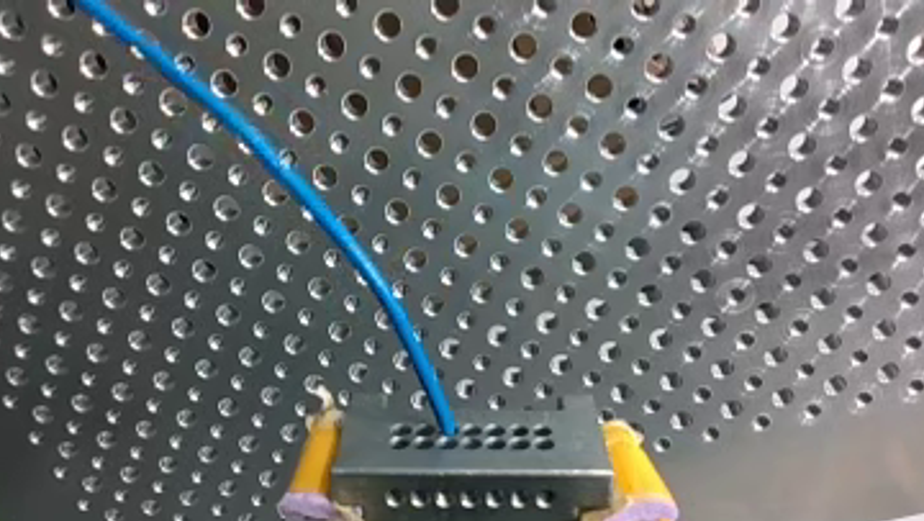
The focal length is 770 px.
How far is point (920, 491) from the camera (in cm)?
33.0
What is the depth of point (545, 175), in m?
0.27
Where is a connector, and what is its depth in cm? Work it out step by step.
Pixel: (473, 476)
Opposite edges: (332, 459), (607, 459)
Span in pixels = 607 - 332 = 275 px
True span ~ 4.0 cm
Depth = focal length * true span / span in pixels = 770 * 4.0 / 275 = 11.2 cm
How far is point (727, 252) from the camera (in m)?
0.28
